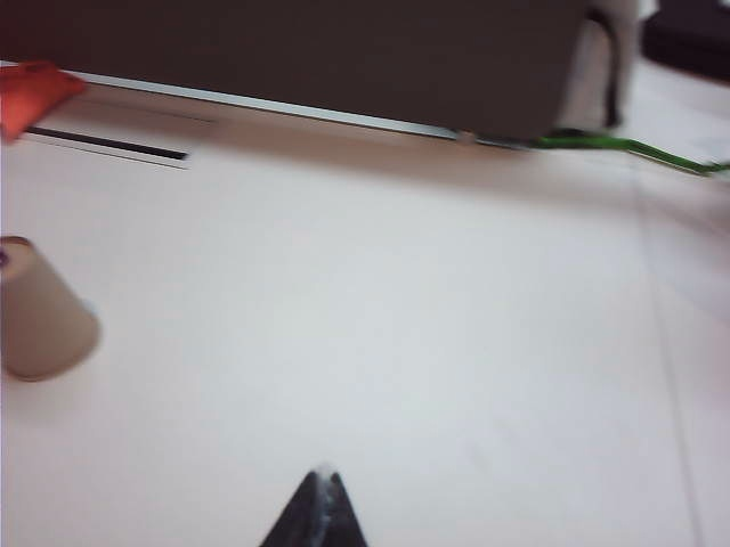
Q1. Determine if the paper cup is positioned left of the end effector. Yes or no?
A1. yes

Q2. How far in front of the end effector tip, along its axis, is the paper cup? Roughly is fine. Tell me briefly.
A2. Close to 0.24 m.

